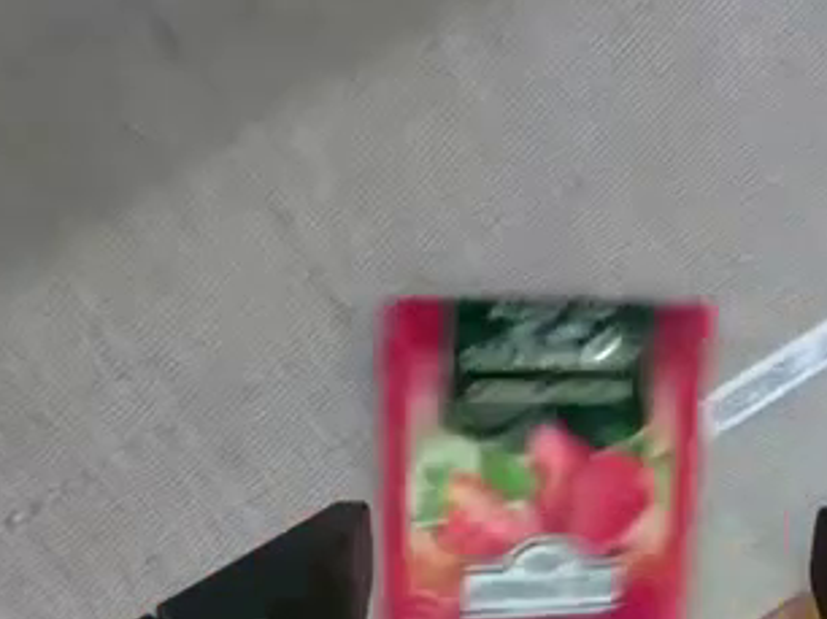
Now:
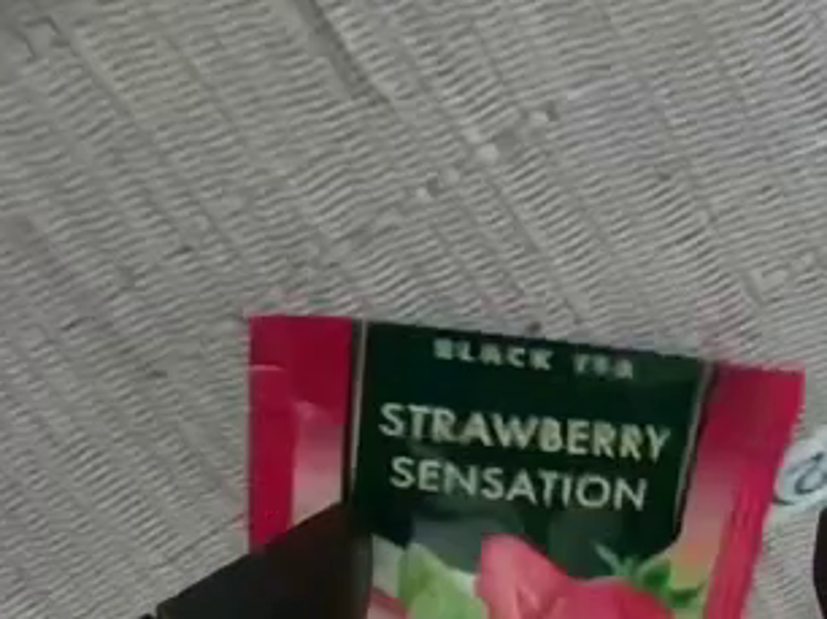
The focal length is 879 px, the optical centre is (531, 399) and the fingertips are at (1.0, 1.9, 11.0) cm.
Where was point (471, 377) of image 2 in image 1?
[516, 327]
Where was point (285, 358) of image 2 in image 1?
[405, 325]
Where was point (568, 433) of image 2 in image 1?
[578, 357]
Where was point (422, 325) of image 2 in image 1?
[488, 297]
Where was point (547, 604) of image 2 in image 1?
[574, 470]
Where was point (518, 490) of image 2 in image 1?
[549, 396]
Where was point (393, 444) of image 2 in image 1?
[472, 373]
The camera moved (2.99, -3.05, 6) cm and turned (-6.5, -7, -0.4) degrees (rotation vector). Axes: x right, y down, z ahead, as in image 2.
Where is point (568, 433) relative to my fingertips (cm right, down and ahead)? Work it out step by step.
Match in image 1: (578, 357)
Lens distortion: small
Without the rotation = (578, 357) rotated by (6.5, 7, 0.4) degrees = (689, 255)
Shift in y = 255 − 433 = -178 px
Pixels from centre = 255 − 399 = -144 px
Depth = (focal length × move down − pixels from centre × move ahead) / shift = (879 × (-3.05) − (-144) × 6) / (-178) = (-2680.95 − (-864)) / (-178) = -1816.95 / (-178) = 10.2 cm
Right of the camera = (x − centre x) × depth / focal length = (568 − 531) × 10.2 / 879 = 0.4 cm
Down from the camera = (y − centre y) × depth / focal length = (433 − 399) × 10.2 / 879 = 0.4 cm
From the fingertips = (right, down, depth) − fingertips = (0.4, 0.4, 10.2) − (1.0, 1.9, 11.0) = (-0.6, -1.5, -0.8) cm
Would the fingertips close on that exact spot? maybe
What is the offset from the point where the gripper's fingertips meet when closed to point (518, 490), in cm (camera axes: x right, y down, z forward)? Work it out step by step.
Match in image 1: (549, 396)
Lens distortion: small
Without the rotation = (549, 396) rotated by (6.5, 7, 0.4) degrees = (658, 296)
Shift in y = 296 − 490 = -194 px
Pixels from centre = 296 − 399 = -103 px
Depth = (focal length × move down − pixels from centre × move ahead) / shift = (879 × (-3.05) − (-103) × 6) / (-194) = (-2680.95 − (-618)) / (-194) = -2062.95 / (-194) = 10.6 cm
Right of the camera = (x − centre x) × depth / focal length = (518 − 531) × 10.6 / 879 = -0.2 cm
Down from the camera = (y − centre y) × depth / focal length = (490 − 399) × 10.6 / 879 = 1.1 cm
From the fingertips = (right, down, depth) − fingertips = (-0.2, 1.1, 10.6) − (1.0, 1.9, 11.0) = (-1.2, -0.8, -0.4) cm
Would the fingertips close on that exact spot? yes
